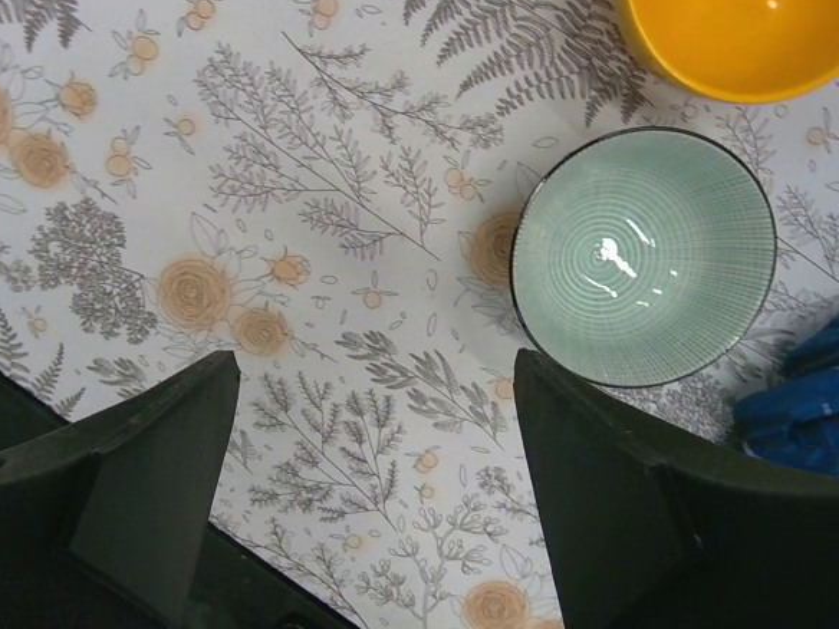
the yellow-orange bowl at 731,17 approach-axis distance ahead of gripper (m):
0.177
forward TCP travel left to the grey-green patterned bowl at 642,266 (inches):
4.3
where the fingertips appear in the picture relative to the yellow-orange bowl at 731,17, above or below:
below
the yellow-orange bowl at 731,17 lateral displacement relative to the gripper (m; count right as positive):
0.160
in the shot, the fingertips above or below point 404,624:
above
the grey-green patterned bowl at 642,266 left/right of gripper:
right
